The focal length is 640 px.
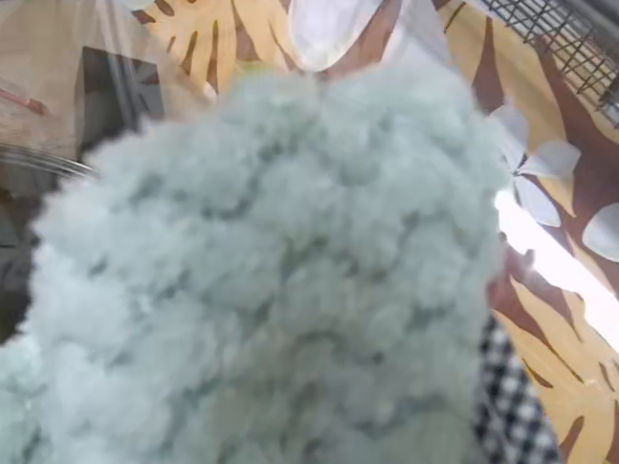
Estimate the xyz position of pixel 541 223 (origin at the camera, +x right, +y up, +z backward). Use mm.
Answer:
(187, 2, -557)

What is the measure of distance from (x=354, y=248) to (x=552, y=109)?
0.50 meters

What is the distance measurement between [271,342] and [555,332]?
55.6 cm

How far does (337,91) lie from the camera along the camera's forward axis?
0.244ft

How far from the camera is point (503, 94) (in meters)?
0.55

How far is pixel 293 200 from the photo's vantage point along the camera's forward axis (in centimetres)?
6.8

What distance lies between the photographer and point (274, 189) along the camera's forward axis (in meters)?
0.07

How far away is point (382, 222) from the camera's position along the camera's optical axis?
0.234ft

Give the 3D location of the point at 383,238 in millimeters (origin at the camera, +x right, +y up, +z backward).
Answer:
(8, -1, -71)

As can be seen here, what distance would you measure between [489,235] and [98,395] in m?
0.04

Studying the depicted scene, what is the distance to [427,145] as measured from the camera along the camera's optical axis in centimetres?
7.3

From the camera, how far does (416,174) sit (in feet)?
0.24

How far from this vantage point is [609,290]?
0.54 m

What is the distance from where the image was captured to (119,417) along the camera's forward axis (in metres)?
0.06

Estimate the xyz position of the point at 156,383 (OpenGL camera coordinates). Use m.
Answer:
(-0.015, -0.014, -0.062)
